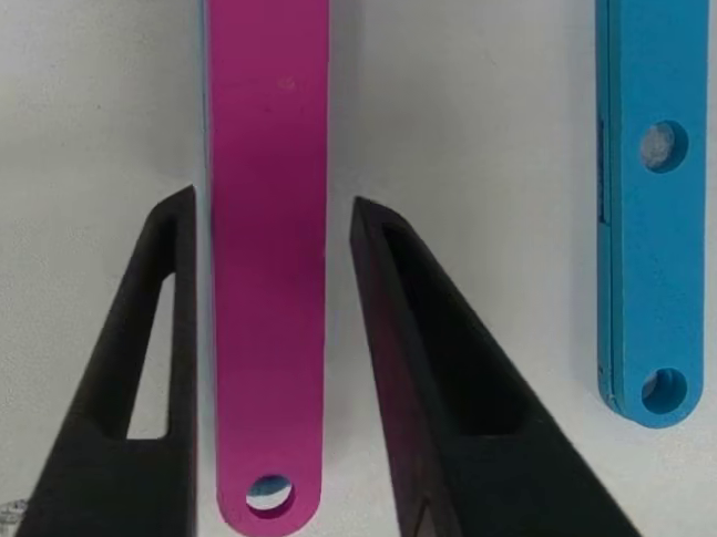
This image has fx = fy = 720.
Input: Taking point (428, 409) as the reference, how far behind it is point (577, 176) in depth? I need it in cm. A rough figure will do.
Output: The depth gap between point (428, 409) and the farther point (577, 176) is 7 cm.
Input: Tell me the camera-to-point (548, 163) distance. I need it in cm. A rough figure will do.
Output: The camera is separated from point (548, 163) by 15 cm.
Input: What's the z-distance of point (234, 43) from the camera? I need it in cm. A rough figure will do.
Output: From the viewpoint of this photo, point (234, 43) is 11 cm away.
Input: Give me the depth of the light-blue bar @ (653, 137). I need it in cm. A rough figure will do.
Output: The estimated depth of the light-blue bar @ (653, 137) from the camera is 15 cm.
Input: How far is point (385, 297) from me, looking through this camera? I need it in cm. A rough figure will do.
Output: The depth of point (385, 297) is 10 cm.
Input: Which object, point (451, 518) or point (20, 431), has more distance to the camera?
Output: Out of point (451, 518) and point (20, 431), the one further from the camera is point (20, 431).
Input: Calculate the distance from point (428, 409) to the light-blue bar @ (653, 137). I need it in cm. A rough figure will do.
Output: Point (428, 409) and the light-blue bar @ (653, 137) are 9 cm apart.
